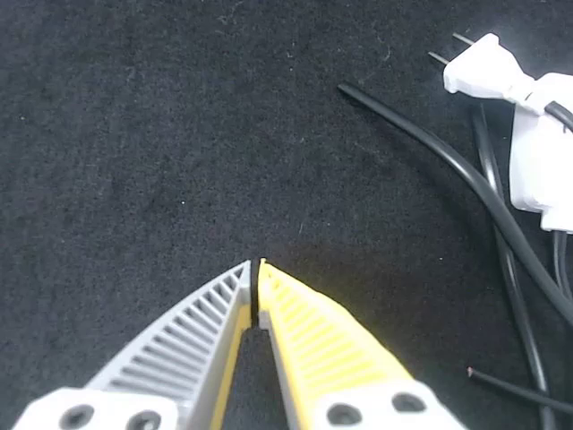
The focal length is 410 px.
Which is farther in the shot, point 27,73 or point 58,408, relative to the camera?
point 27,73

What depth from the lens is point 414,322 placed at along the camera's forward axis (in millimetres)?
145

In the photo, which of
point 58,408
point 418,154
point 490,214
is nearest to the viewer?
point 58,408

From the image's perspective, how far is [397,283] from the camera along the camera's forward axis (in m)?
0.148

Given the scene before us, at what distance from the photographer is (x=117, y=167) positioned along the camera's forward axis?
0.516 ft

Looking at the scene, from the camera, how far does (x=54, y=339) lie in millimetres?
142

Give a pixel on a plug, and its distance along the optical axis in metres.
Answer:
(479,72), 0.153 metres

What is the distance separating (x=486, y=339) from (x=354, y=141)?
0.086 m

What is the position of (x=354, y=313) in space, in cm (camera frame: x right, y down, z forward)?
(2.8, 3.7, 14.6)

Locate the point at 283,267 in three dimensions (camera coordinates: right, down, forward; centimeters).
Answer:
(0.2, 2.1, 14.9)

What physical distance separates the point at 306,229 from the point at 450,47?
100 millimetres

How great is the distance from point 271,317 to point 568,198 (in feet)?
0.364

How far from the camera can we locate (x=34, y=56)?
168mm

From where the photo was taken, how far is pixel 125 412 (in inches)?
2.72

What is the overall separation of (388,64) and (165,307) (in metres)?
0.130

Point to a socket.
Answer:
[543,148]

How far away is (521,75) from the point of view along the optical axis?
147mm

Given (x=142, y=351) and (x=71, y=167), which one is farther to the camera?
(x=71, y=167)

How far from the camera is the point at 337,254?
5.92 inches
